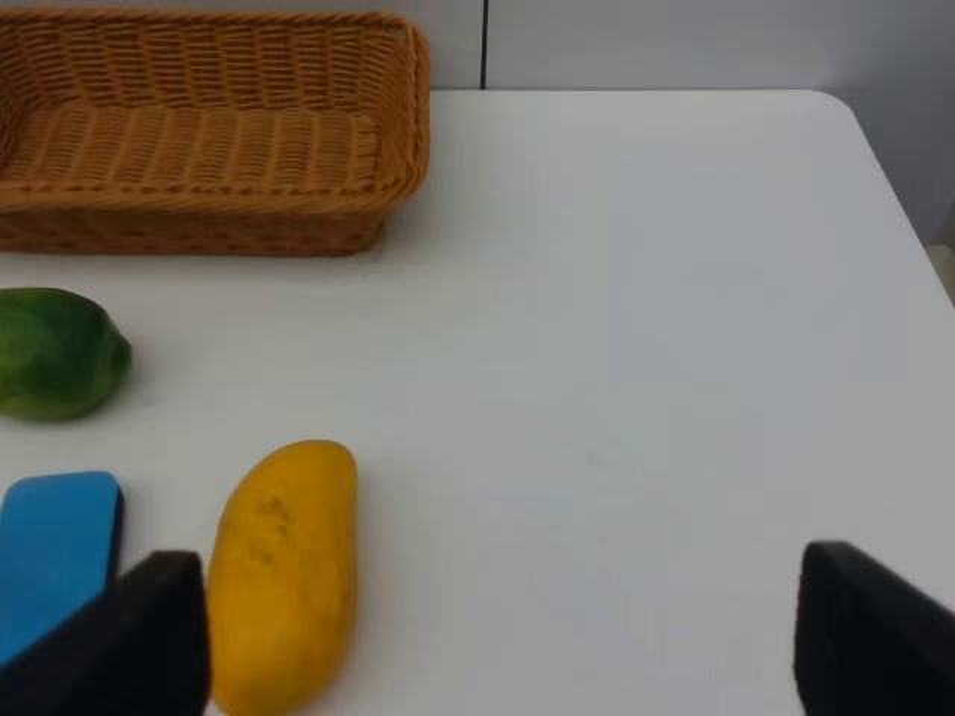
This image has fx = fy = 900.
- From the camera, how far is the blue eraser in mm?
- The z-distance from the camera to the blue eraser is 401 millimetres.
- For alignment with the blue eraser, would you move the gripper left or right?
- The lateral correction needed for the blue eraser is to the left.
